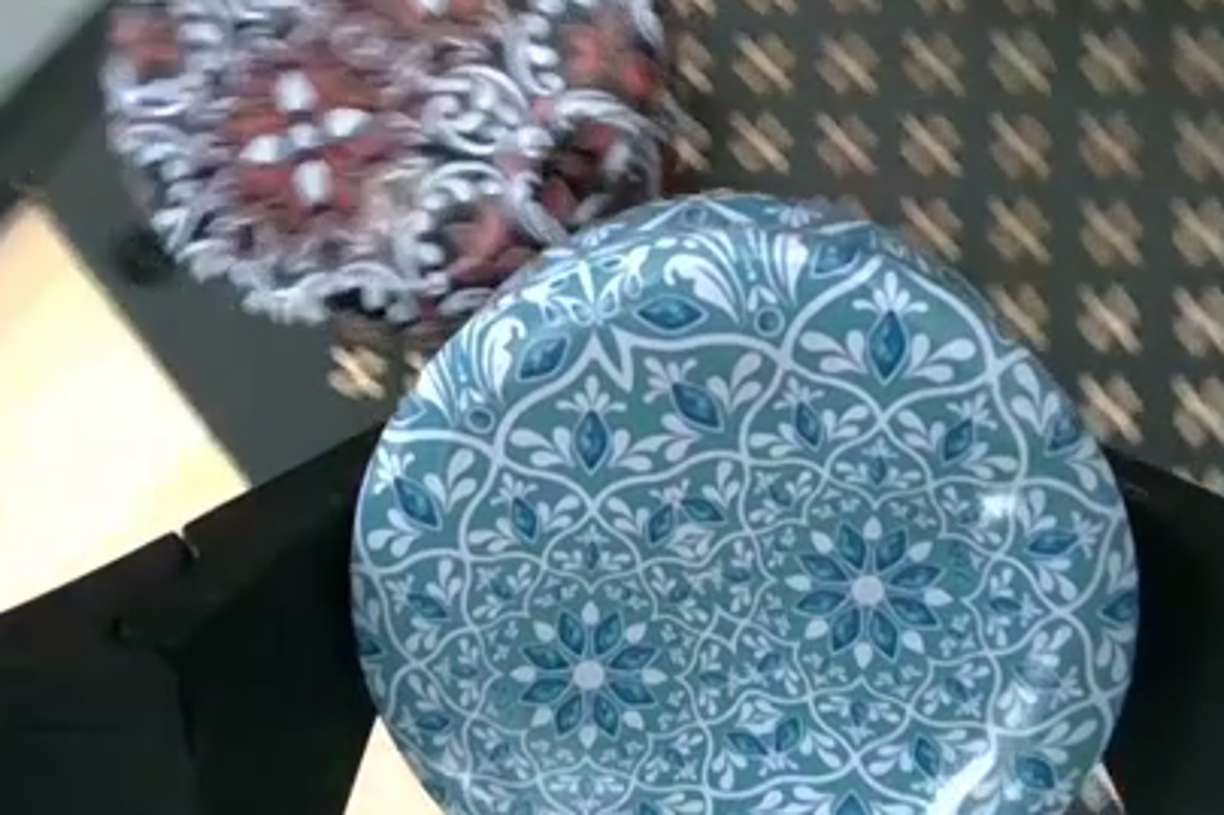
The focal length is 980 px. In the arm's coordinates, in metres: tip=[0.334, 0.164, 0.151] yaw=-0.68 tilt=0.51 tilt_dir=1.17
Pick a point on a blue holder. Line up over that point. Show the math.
Blue holder: at (743, 513)
Where the gripper would land: (714, 460)
Gap right in the image ≈ 0.005 m
Gap up in the image ≈ -0.003 m
Image right, in the arm's axes = (cos(yaw), sin(yaw)) = (cos(-0.68), sin(-0.68)) = (0.778, -0.629)
Image up, in the arm's axes = (-sin(yaw), cos(yaw)) = (0.629, 0.778)
Move = gap right × image right + gap up × image up = 0.005 × (0.778, -0.629) + (-0.003) × (0.629, 0.778) = (0.002, -0.005) m
Goal = tip + move = (0.334, 0.164) + (0.002, -0.005) = (0.336, 0.159) m
Distance to move = √(0.002² + (-0.005)²) = 0.005 m
Lined up to begin with (within 0.02 m)? 0.005 < 0.02, so yes
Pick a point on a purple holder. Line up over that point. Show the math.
Purple holder: at (398, 46)
Where the gripper would land: (714, 460)
Gap right in the image ≈ -0.030 m
Gap up in the image ≈ 0.042 m
Image right, in the arm's axes = (cos(yaw), sin(yaw)) = (cos(-0.68), sin(-0.68)) = (0.778, -0.629)
Image up, in the arm's axes = (-sin(yaw), cos(yaw)) = (0.629, 0.778)
Move = gap right × image right + gap up × image up = -0.030 × (0.778, -0.629) + 0.042 × (0.629, 0.778) = (0.003, 0.052) m
Goal = tip + move = (0.334, 0.164) + (0.003, 0.052) = (0.337, 0.216) m
Distance to move = √(0.003² + 0.052²) = 0.052 m
Lined up to begin with (within 0.02 m)? 0.052 ≥ 0.02, so no
